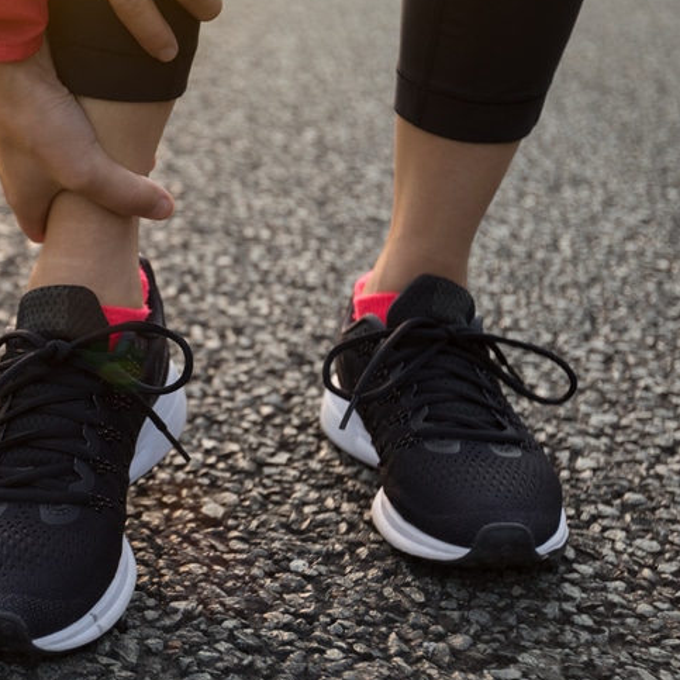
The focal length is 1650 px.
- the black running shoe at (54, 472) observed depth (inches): 30
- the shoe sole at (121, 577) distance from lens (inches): 29
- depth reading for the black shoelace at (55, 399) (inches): 31
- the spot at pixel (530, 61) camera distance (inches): 33
